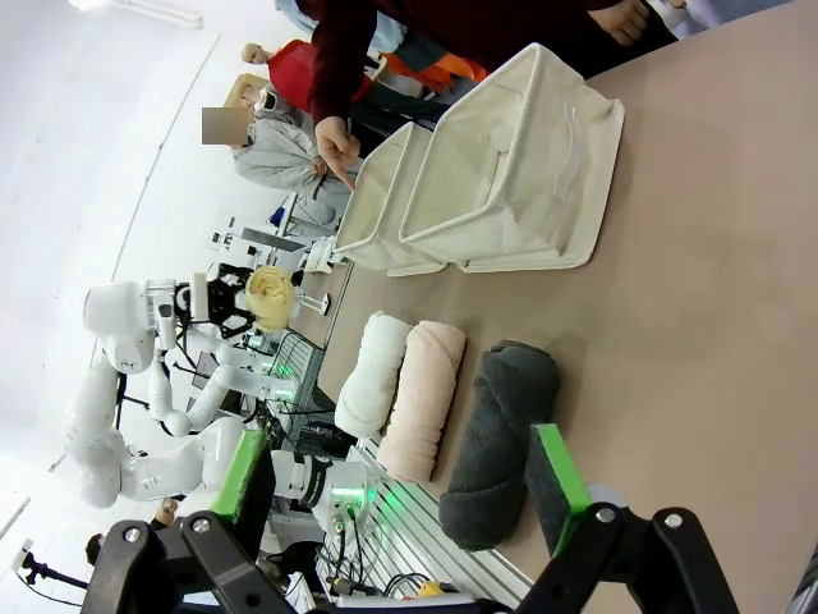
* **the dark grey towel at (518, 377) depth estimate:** 0.42 meters
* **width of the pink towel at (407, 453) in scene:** 0.07 meters
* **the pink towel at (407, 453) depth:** 0.59 meters
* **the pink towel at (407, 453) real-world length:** 0.21 meters
